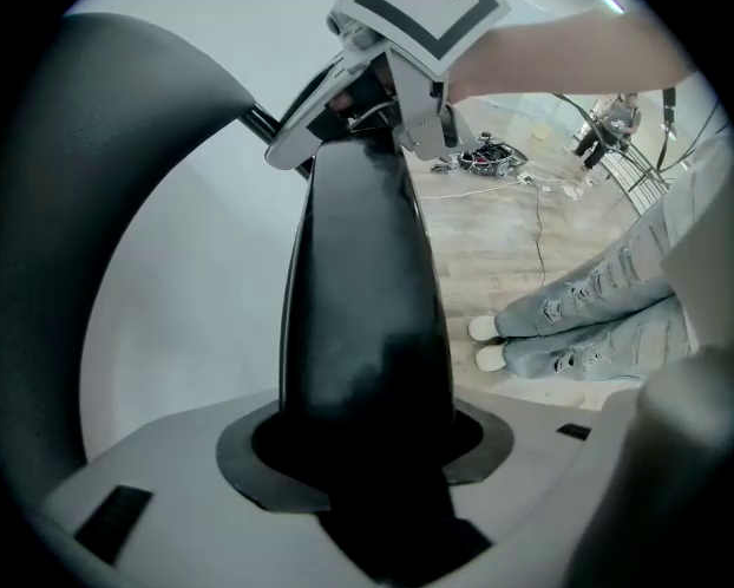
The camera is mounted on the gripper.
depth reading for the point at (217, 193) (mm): 180
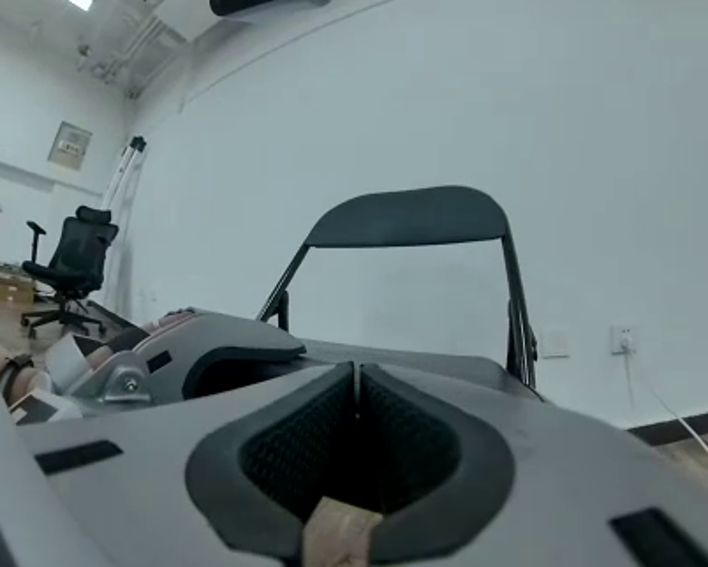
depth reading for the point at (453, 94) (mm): 839
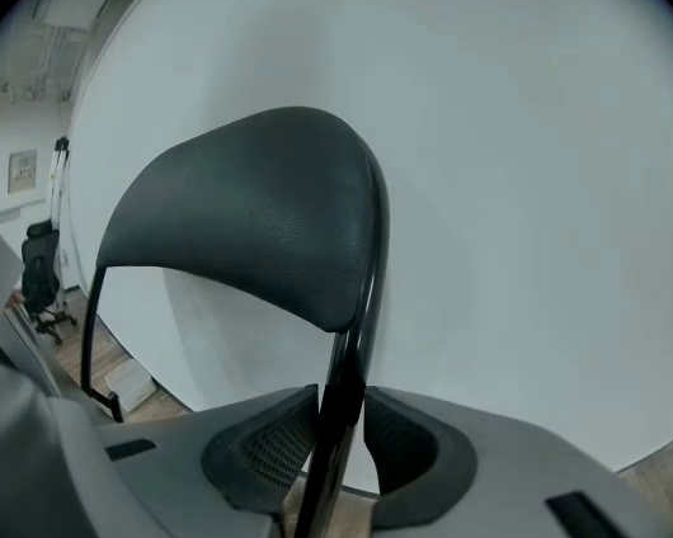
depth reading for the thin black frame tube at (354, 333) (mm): 101
